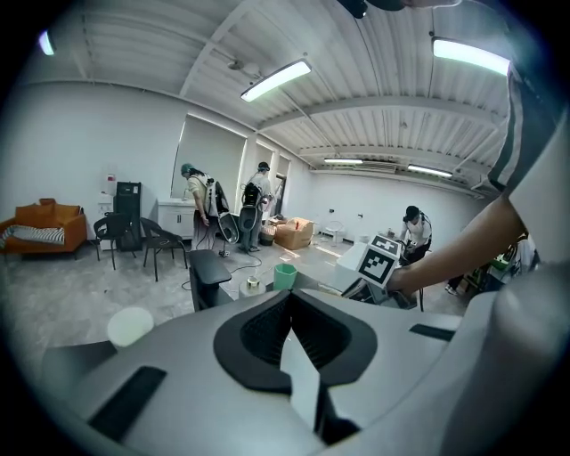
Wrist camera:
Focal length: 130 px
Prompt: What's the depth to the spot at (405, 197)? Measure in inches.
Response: It's 132.8in away.

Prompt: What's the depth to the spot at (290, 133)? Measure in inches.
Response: It's 122.7in away.

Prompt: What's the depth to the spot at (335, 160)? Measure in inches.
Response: It's 139.7in away.

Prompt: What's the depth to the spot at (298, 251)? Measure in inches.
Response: It's 117.6in away.

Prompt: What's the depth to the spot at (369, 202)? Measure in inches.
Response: It's 159.6in away.

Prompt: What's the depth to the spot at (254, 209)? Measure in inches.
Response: It's 87.7in away.

